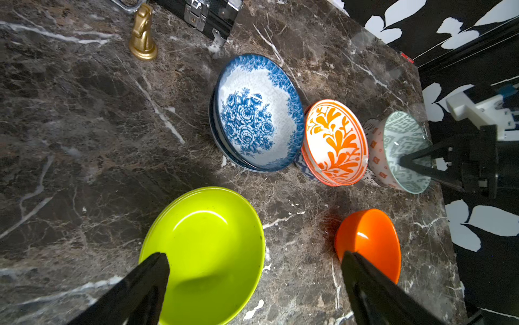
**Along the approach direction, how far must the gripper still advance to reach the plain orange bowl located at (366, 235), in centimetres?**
Approximately 15.9 centimetres.

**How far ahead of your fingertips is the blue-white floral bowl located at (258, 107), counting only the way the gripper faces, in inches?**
Approximately 7.1 inches.

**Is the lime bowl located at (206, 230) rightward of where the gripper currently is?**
No.

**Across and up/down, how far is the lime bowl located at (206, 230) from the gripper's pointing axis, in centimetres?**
Left by 5.4 centimetres / down by 7.3 centimetres.

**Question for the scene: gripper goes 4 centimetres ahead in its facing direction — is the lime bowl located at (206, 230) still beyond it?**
Yes.

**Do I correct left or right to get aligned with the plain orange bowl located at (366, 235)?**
Right.

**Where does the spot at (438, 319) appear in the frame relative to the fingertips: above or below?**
Below.

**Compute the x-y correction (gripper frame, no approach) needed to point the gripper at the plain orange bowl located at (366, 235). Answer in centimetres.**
Right by 19.2 centimetres / down by 16.3 centimetres.

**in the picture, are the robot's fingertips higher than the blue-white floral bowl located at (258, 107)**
No.

